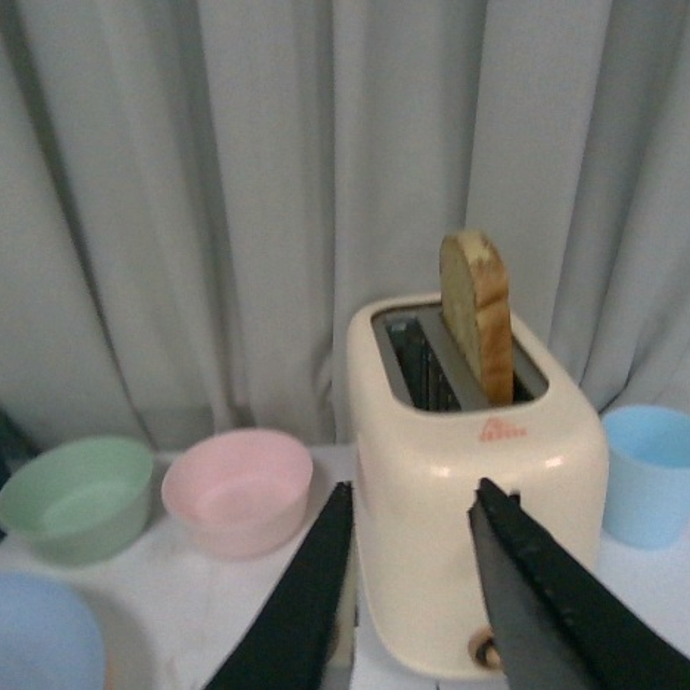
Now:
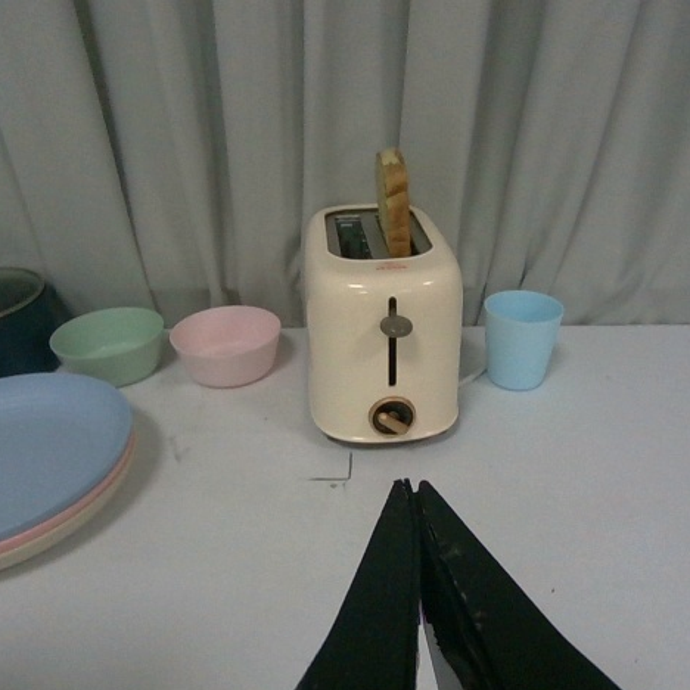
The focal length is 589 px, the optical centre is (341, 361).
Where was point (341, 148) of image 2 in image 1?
[387, 221]
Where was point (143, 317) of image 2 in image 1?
[126, 456]
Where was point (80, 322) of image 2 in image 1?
[39, 467]
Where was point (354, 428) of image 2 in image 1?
[447, 662]
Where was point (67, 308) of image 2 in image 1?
[23, 436]
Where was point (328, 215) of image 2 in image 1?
[374, 317]
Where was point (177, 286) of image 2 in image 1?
[170, 404]
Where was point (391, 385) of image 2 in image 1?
hidden
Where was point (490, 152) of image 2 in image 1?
[593, 218]
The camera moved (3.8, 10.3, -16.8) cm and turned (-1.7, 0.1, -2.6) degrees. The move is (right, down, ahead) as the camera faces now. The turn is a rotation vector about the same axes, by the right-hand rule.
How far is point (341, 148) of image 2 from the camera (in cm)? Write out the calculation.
In image 1: (387, 221)
Lens distortion: small
Without the rotation = (387, 221) rotated by (1.7, -0.1, 2.6) degrees = (393, 205)
Disparity in y = 205 - 148 = 57 px
Pixels from centre = 205 - 361 = -156 px
Depth = (focal length × move down - pixels from centre × move ahead) / disparity = (589 × 10.3 - (-156) × (-16.8)) / 57 = (6066.7 - 2620.8) / 57 = 3445.9 / 57 = 60.5 cm
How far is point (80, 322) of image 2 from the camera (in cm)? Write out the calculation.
In image 1: (39, 467)
Lens distortion: small
Without the rotation = (39, 467) rotated by (1.7, -0.1, 2.6) degrees = (35, 435)
Disparity in y = 435 - 322 = 113 px
Pixels from centre = 435 - 361 = 74 px
Depth = (focal length × move down - pixels from centre × move ahead) / disparity = (589 × 10.3 - 74 × (-16.8)) / 113 = (6066.7 - (-1243.2)) / 113 = 7309.9 / 113 = 64.7 cm
